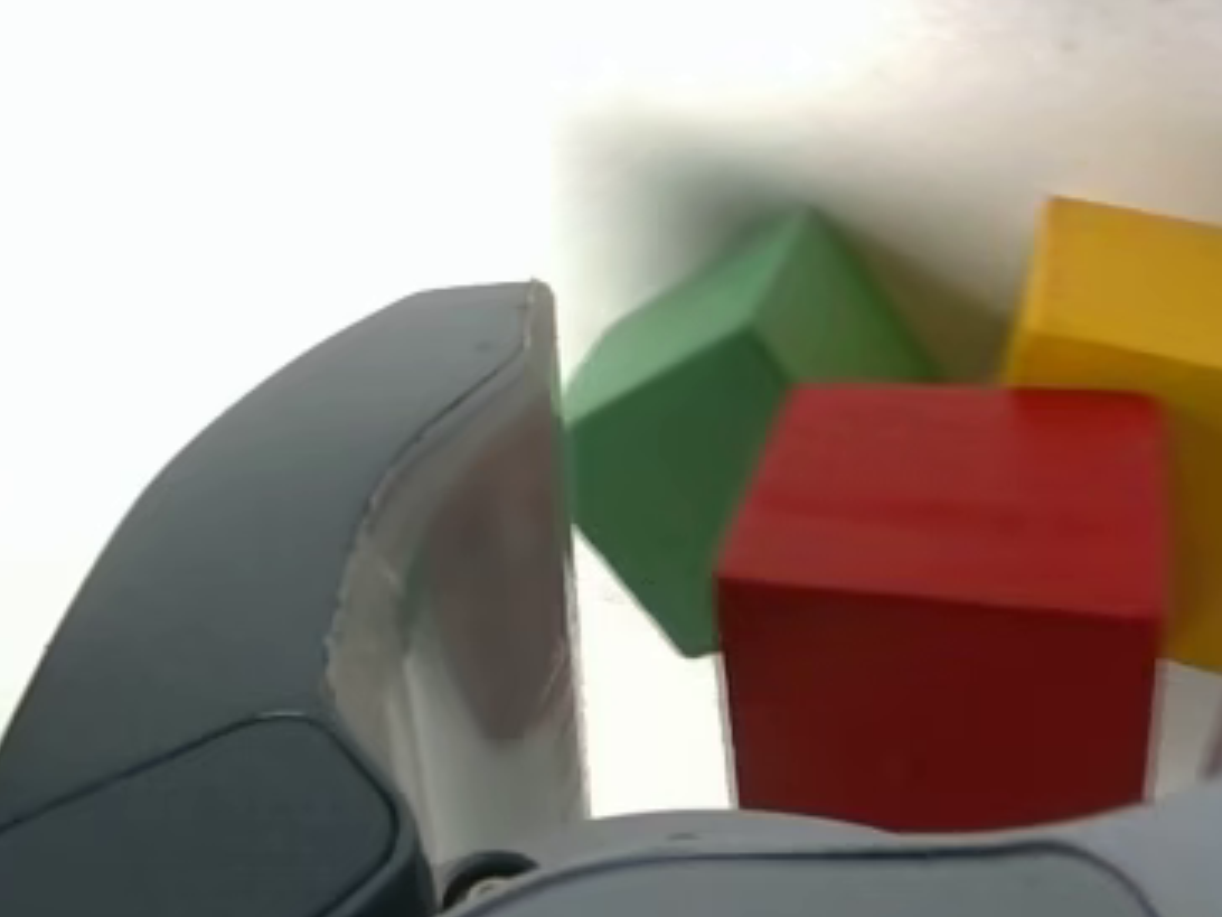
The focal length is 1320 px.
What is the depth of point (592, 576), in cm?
23.9
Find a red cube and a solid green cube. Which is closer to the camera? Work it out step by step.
Red cube: at (941, 576), depth ≈ 12.3 cm
Solid green cube: at (673, 401), depth ≈ 16.6 cm
Depths: 12.3 < 16.6
Closer to the camera: red cube
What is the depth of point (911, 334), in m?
0.192
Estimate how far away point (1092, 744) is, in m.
0.122
